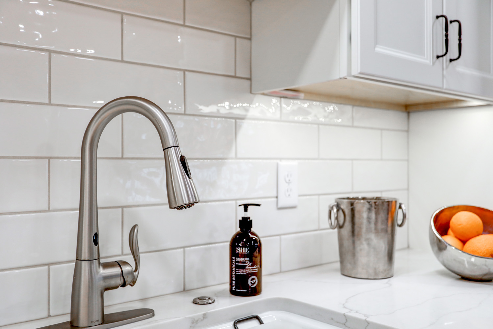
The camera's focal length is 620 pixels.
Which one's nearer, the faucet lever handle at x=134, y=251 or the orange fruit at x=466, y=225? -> the faucet lever handle
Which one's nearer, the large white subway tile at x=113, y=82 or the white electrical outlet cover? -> the large white subway tile
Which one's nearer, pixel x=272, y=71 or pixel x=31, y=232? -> pixel x=31, y=232
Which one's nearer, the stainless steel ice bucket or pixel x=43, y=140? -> pixel x=43, y=140
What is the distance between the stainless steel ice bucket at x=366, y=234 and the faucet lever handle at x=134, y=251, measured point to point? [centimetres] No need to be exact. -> about 56 centimetres
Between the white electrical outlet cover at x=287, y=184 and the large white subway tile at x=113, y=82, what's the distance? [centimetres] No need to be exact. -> about 52 centimetres
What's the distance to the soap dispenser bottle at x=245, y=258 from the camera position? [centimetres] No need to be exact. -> about 132 centimetres
